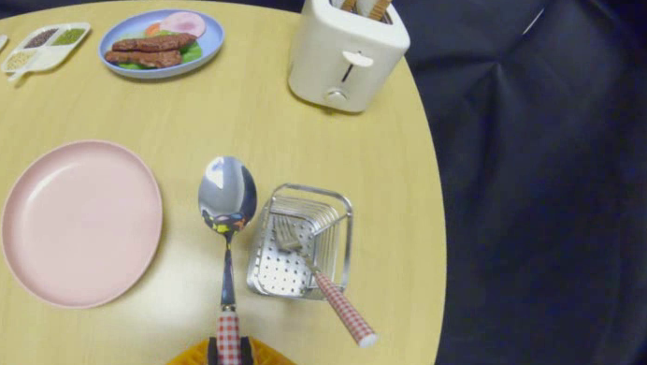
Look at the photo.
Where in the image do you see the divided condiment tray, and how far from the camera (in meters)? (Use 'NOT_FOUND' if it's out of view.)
46,47, 0.307 metres
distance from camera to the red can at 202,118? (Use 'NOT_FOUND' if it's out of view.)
NOT_FOUND
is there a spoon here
yes
